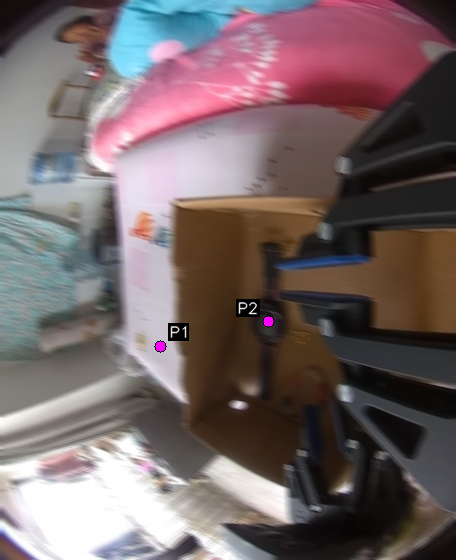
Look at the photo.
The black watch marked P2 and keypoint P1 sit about 11.8 in from each other.
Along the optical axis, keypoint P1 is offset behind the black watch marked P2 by 7.8 in.
